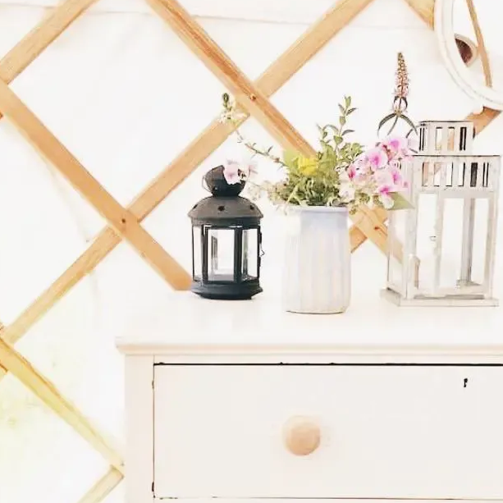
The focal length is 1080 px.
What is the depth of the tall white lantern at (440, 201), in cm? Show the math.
Edge pixels: (448, 120), (438, 303)
Actual size: about 28.2 cm
Size in pixels = sqrt((448 - 438)^2 + (303 - 120)^2) = 183 px
Distance = focal length * actual size / size in pixels = 1080 * 28.2 / 183 = 166.4 cm
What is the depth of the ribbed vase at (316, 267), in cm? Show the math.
Edge pixels: (317, 206), (316, 314)
Actual size: about 15.7 cm
Size in pixels = sqrt((317 - 316)^2 + (314 - 206)^2) = 108 px
Distance = focal length * actual size / size in pixels = 1080 * 15.7 / 108 = 157.0 cm
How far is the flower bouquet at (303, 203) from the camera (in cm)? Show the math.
Edge pixels: (343, 98), (342, 313)
Actual size: about 31.0 cm
Size in pixels = sqrt((343 - 342)^2 + (313 - 98)^2) = 215 px
Distance = focal length * actual size / size in pixels = 1080 * 31.0 / 215 = 155.7 cm
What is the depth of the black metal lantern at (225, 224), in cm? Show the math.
Edge pixels: (221, 164), (221, 300)
Actual size: about 21.1 cm
Size in pixels = 300 - 164 = 136 px
Distance = focal length * actual size / size in pixels = 1080 * 21.1 / 136 = 167.6 cm
